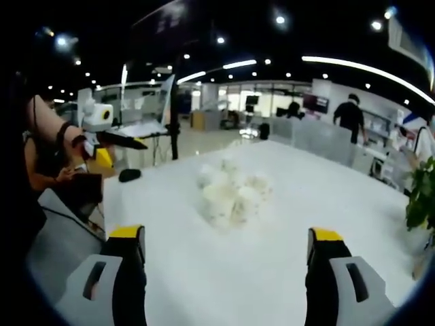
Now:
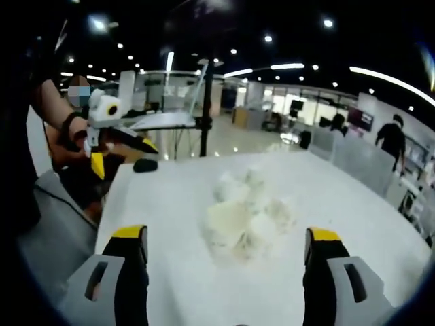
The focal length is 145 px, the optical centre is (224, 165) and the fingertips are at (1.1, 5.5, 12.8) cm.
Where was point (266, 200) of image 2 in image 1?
[243, 178]
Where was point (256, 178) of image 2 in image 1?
[230, 166]
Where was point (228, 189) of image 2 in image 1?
[211, 176]
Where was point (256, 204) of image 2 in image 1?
[236, 182]
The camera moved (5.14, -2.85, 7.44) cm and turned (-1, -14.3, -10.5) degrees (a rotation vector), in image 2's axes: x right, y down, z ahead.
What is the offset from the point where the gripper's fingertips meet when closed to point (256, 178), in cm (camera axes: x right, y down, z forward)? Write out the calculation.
Match in image 1: (230, 166)
Lens distortion: small
With the camera's turn undone = (230, 166) rotated by (1, 14.3, 10.5) degrees = (267, 168)
Shift in x = 267 - 256 = 11 px
Pixels from centre = 267 - 224 = 43 px
Depth = (focal length × move right - pixels from centre × move ahead) / shift = (145 × 5.14 - 43 × 7.44) / 11 = (745.3 - 319.92) / 11 = 425.38 / 11 = 38.7 cm
Right of the camera ≈ 8.7 cm
Down from the camera ≈ 3.6 cm
Offset = (right, down, depth) - fingertips = (8.7, 3.6, 38.7) - (1.1, 5.5, 12.8) = (7.6, -1.9, 25.9) cm
Between the fingers? no
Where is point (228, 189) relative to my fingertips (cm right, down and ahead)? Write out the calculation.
Match in image 1: (211, 176)
Lens distortion: small
With the camera's turn undone = (211, 176) rotated by (1, 14.3, 10.5) degrees = (246, 174)
Shift in x = 246 - 228 = 18 px
Pixels from centre = 246 - 224 = 22 px
Depth = (focal length × move right - pixels from centre × move ahead) / shift = (145 × 5.14 - 22 × 7.44) / 18 = (745.3 - 163.68) / 18 = 581.62 / 18 = 32.3 cm
Right of the camera ≈ 0.9 cm
Down from the camera ≈ 5.5 cm
Offset = (right, down, depth) - fingertips = (0.9, 5.5, 32.3) - (1.1, 5.5, 12.8) = (-0.2, 0.0, 19.5) cm
Between the fingers? no
